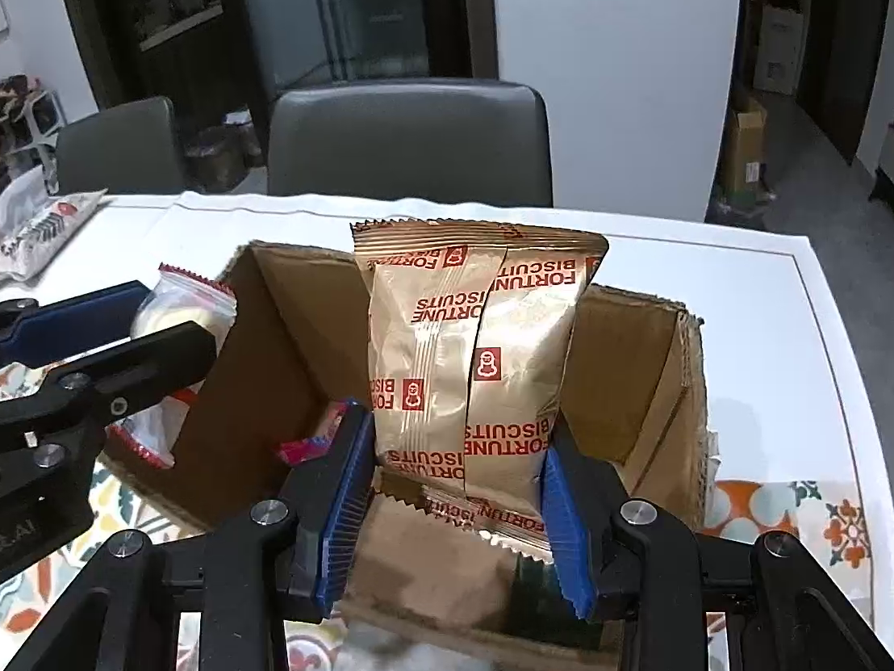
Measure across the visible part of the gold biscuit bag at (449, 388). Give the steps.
True size ≈ 6.7 cm
Edges: (427, 500), (483, 222)
Apparent size = sqrt((483 - 427)^2 + (500 - 222)^2) = 284 px
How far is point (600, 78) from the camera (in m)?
1.126
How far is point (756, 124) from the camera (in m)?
1.088
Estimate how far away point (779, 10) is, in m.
2.264
